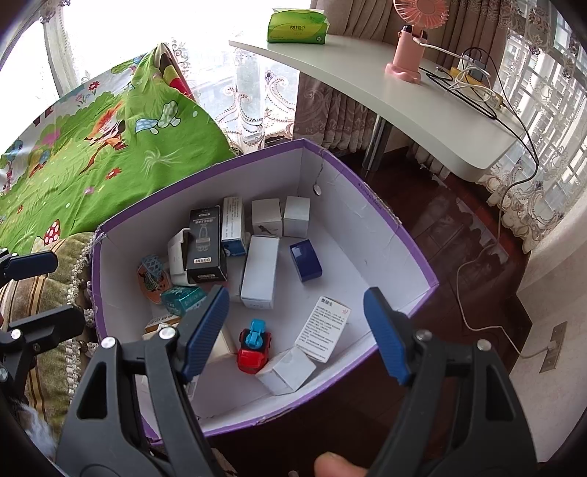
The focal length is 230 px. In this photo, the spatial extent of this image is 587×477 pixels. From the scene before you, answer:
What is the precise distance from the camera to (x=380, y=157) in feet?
2.223

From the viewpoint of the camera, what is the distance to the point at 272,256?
0.266 metres

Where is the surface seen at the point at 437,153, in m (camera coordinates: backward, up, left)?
(-0.171, 0.068, -0.129)

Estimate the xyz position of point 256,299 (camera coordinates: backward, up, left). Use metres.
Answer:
(-0.236, -0.078, 0.044)

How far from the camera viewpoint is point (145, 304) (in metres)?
0.247

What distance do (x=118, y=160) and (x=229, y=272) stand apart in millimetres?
269

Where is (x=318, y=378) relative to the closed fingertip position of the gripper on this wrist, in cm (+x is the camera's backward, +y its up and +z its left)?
(-5.2, -10.7, -1.9)

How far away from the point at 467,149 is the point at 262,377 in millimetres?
305

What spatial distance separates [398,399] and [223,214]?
92.2 centimetres

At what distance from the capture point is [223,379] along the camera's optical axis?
211 mm

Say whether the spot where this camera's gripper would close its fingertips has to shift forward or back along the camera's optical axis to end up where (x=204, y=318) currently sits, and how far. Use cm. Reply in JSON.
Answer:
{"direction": "back", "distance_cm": 4.7}

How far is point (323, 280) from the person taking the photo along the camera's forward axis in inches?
11.62

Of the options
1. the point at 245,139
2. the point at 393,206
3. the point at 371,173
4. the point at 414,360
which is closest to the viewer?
the point at 414,360

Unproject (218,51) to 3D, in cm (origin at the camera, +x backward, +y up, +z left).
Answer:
(-55.1, 59.2, 26.5)

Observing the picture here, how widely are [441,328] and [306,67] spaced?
1.048 m

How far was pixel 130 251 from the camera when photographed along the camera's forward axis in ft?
0.786

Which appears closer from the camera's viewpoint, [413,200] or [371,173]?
[371,173]

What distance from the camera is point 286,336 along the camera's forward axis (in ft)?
0.819

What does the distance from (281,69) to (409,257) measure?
89.6cm

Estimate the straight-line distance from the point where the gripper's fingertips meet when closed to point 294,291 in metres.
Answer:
0.162

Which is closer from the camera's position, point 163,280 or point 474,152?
point 474,152

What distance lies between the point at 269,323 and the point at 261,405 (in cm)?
10.4

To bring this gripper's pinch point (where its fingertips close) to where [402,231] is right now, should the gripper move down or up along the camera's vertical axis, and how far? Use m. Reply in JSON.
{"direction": "up", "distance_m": 0.033}

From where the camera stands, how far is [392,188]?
122.9 centimetres

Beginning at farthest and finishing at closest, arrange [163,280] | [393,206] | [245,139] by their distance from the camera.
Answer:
[393,206] → [245,139] → [163,280]

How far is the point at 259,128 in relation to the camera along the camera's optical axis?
790 millimetres

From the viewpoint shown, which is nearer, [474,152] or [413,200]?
[474,152]
